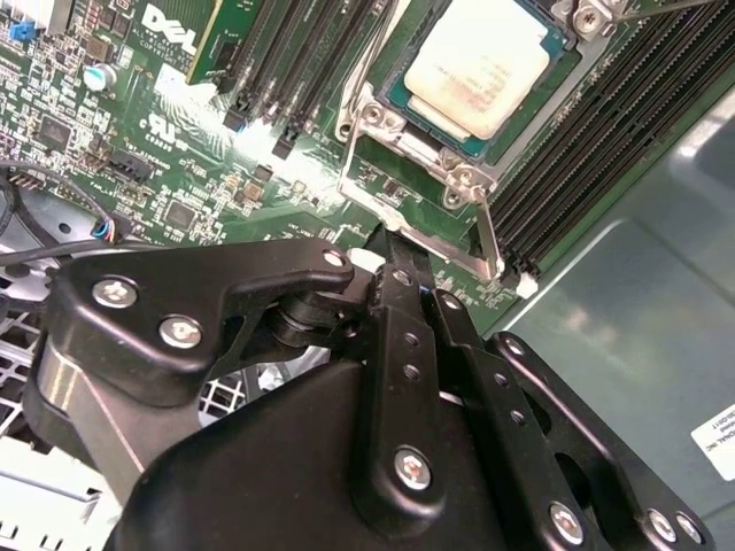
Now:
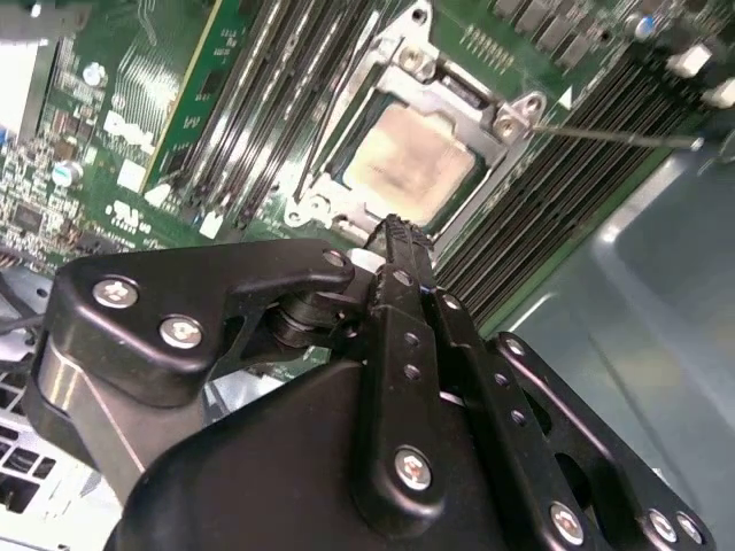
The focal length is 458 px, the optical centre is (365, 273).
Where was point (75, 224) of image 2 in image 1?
[105, 140]
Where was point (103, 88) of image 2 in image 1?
out of view
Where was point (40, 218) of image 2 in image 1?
[68, 133]
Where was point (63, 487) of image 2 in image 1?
hidden
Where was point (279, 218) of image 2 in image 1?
[329, 132]
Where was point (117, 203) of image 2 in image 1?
[152, 116]
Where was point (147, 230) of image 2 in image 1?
[184, 147]
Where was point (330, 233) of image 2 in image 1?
[381, 149]
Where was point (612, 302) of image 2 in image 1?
[701, 215]
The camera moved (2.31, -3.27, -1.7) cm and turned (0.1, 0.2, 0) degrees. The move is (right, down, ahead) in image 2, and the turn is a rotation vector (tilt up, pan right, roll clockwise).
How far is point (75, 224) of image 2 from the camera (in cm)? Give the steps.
Same point in image 1: (105, 140)
Lens distortion: small
Without the rotation = (105, 140) rotated by (-0.1, -0.2, 0) degrees = (103, 141)
Shift in y = 141 − 224 = -83 px
Pixels from centre = 141 − 273 = -132 px
Depth = (focal length × move down − pixels from centre × move ahead) ÷ shift = (458 × (-3.27) − (-132) × (-1.7)) ÷ (-83) = (-1497.66 − 224.4) ÷ (-83) = -1722.06 ÷ (-83) = 20.7 cm
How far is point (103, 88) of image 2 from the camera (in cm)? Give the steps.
Same point in image 1: out of view, so can't triangulate
Depth ≈ 17.5 cm
